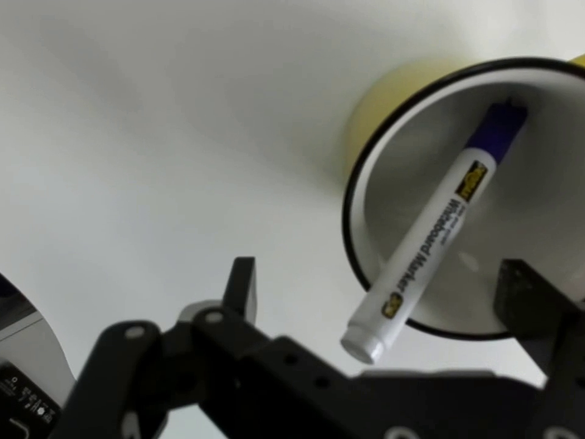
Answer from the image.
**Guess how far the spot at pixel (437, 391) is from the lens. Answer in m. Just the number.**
0.091

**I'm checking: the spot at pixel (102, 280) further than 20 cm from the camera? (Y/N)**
Y

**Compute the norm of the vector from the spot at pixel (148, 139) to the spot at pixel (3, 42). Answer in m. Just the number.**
0.077

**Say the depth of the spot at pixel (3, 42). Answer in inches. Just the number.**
8.3

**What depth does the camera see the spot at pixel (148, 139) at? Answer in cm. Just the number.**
22.7

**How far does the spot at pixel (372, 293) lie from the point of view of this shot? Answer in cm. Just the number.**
15.5

